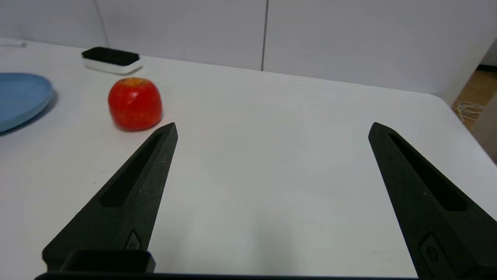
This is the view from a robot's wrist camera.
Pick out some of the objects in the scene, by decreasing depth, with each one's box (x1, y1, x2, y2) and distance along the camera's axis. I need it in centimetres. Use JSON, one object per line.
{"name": "black and white eraser", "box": [82, 47, 142, 74], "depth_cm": 55.2}
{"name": "blue plate", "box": [0, 73, 52, 132], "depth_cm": 44.9}
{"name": "red apple", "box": [108, 77, 162, 131], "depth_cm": 36.7}

